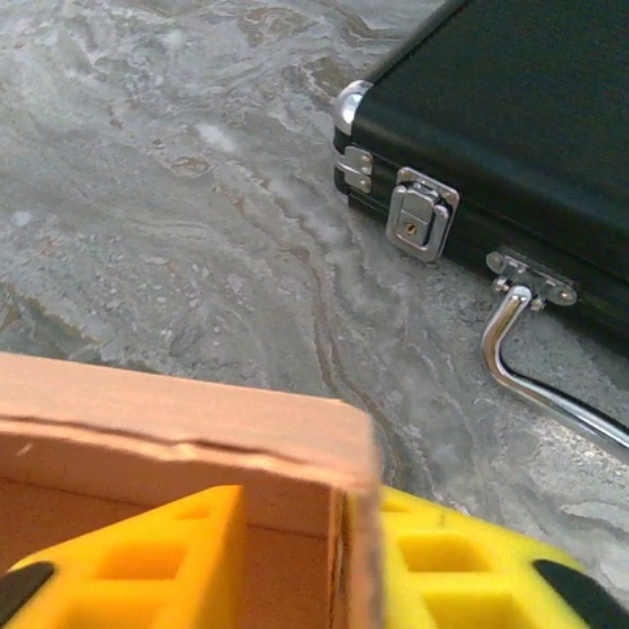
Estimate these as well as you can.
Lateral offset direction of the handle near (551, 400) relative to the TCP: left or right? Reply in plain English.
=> Going by the photo, right.
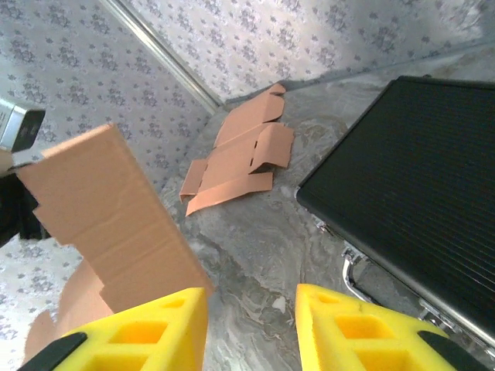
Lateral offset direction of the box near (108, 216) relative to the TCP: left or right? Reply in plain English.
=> Going by the photo, left.
